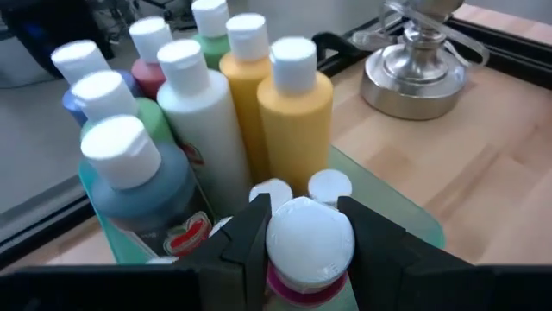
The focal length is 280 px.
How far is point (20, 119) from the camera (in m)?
1.832
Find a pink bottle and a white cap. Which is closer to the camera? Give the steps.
Pink bottle: pixel (150, 30), depth: about 19.1 cm
White cap: pixel (119, 150), depth: about 11.7 cm
Compare the depths: 11.7 < 19.1
Closer to the camera: white cap
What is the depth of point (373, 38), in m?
0.404
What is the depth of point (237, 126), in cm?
21.3
